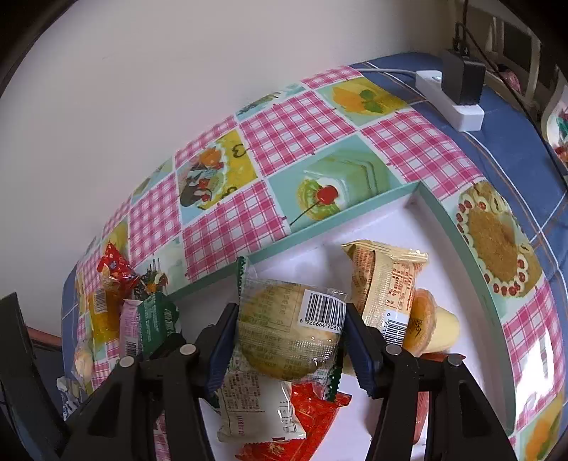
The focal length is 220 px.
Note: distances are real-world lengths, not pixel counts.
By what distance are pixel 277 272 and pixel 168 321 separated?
10.7 centimetres

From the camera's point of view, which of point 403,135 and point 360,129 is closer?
point 403,135

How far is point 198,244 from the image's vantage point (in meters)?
0.238

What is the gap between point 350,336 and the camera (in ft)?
0.313

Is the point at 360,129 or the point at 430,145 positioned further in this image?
the point at 360,129

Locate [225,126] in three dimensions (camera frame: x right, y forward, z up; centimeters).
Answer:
(-9.7, 29.3, 19.3)

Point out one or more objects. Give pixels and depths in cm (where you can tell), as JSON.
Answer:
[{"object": "white packet", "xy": [256, 408]}, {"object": "box", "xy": [458, 241], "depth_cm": 12.3}, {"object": "black adapter", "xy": [454, 96]}, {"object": "orange jelly cup", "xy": [426, 323], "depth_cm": 10.4}, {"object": "yellow packet", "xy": [380, 280], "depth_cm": 11.7}, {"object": "barcode", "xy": [321, 310], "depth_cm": 10.0}]

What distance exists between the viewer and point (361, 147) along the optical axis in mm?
207

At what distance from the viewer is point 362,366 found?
0.076 metres

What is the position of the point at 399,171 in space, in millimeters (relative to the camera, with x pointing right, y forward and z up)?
(108, 182, 76)

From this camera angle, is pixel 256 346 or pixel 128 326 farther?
pixel 128 326

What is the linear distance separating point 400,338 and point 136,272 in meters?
0.334

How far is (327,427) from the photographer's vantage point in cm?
12.1

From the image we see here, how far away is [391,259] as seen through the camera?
122 mm

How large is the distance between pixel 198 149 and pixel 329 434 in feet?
1.280

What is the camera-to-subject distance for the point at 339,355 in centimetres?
10.1

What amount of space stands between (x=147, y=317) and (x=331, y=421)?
174mm

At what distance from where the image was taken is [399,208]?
16.8 centimetres
